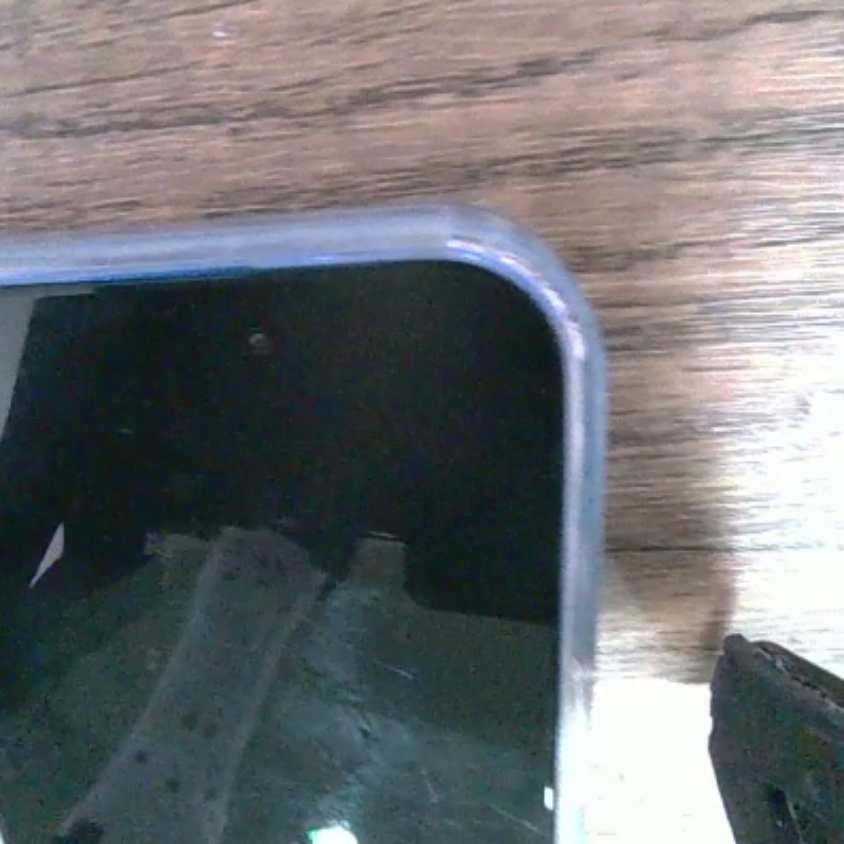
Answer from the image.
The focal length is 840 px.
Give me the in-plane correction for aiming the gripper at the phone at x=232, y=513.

left by 0.4 inches / up by 1.0 inches

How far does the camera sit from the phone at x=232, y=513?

about 3.3 inches

